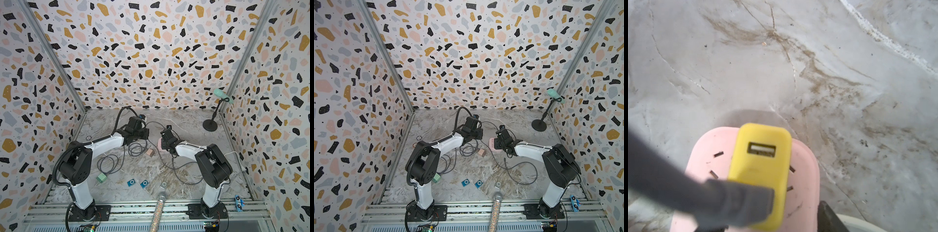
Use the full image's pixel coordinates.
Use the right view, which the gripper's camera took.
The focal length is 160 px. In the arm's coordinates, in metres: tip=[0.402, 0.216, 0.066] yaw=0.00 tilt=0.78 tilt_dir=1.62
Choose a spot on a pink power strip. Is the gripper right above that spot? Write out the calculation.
Pink power strip: at (704, 164)
Going straight down, the gripper lands at: (772, 210)
Gap right in the image: about -0.050 m
Gap up in the image: about 0.024 m
Image right, in the arm's axes = (cos(yaw), sin(yaw)) = (cos(0.00), sin(0.00)) = (1.000, 0.000)
Image up, in the arm's axes = (-sin(yaw), cos(yaw)) = (0.000, 1.000)
Move = gap right * image right + gap up * image up = -0.050 * (1.000, 0.000) + 0.024 * (0.000, 1.000) = (-0.050, 0.024) m
New position = tip + move = (0.402, 0.216) + (-0.050, 0.024) = (0.352, 0.240) m
Distance to move = sqrt((-0.050)^2 + 0.024^2) = 0.055 m
Lined up (within 0.02 m)? 0.055 >= 0.02, so no
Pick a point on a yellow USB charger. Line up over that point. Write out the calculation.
Yellow USB charger: at (761, 169)
Going straight down, the gripper lands at: (772, 210)
Gap right in the image: about -0.004 m
Gap up in the image: about 0.020 m
Image right, in the arm's axes = (cos(yaw), sin(yaw)) = (cos(0.00), sin(0.00)) = (1.000, 0.000)
Image up, in the arm's axes = (-sin(yaw), cos(yaw)) = (0.000, 1.000)
Move = gap right * image right + gap up * image up = -0.004 * (1.000, 0.000) + 0.020 * (0.000, 1.000) = (-0.004, 0.020) m
New position = tip + move = (0.402, 0.216) + (-0.004, 0.020) = (0.398, 0.236) m
Distance to move = sqrt((-0.004)^2 + 0.020^2) = 0.02040 m
Already lined up (within 0.02 m)? 0.02040 >= 0.02, so no
